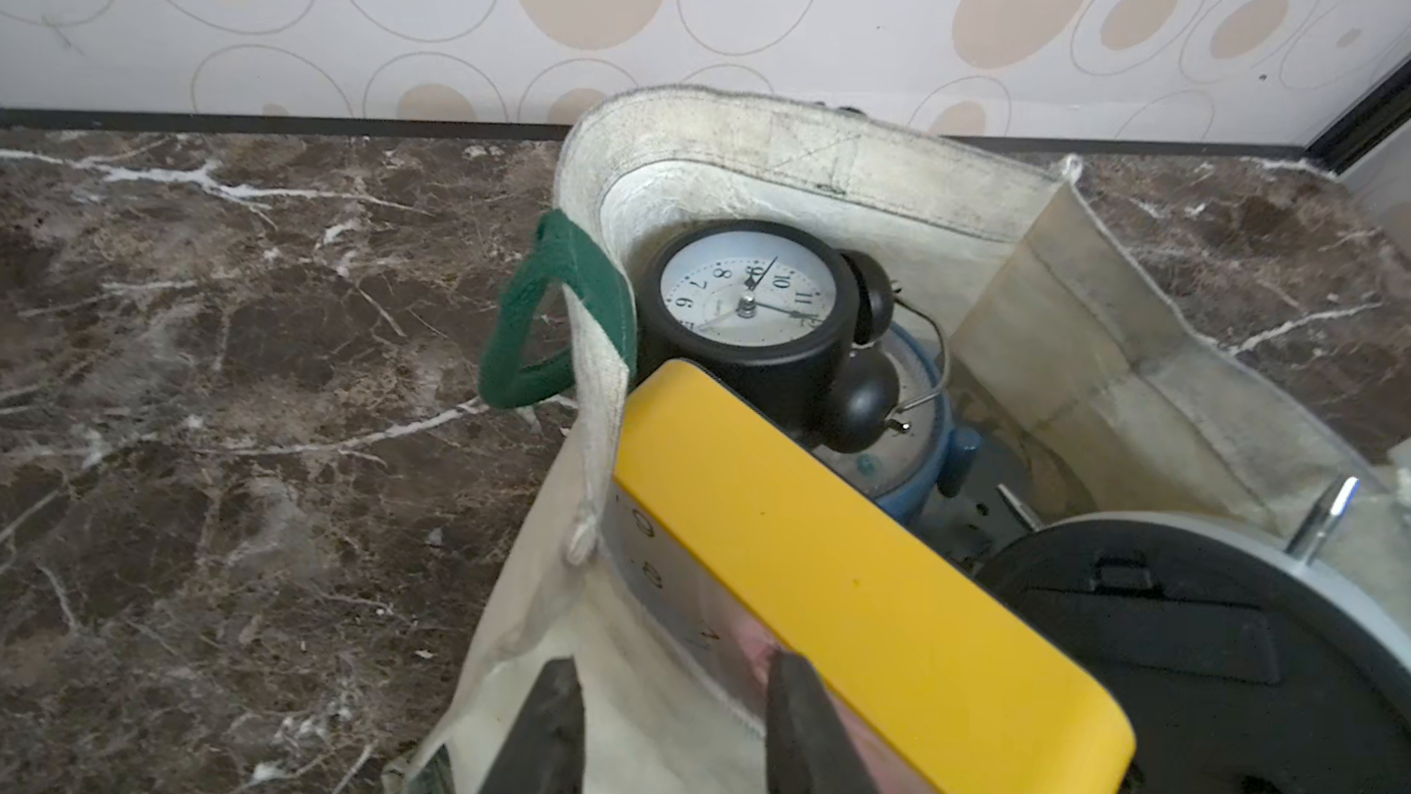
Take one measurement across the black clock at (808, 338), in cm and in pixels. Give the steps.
Actual span ~ 9.4 cm
Endpoints: (644, 270), (897, 375)
Apparent span = sqrt((897 - 644)**2 + (375 - 270)**2) = 274 px
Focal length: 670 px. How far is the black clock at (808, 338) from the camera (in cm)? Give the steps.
Distance = focal length * actual span / apparent span = 670 * 9.4 / 274 = 23.0 cm
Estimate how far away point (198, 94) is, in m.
0.47
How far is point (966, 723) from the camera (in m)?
0.14
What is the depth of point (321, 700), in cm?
29.2
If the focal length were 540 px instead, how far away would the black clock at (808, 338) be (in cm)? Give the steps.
Distance = focal length * actual span / apparent span = 540 * 9.4 / 274 = 18.5 cm
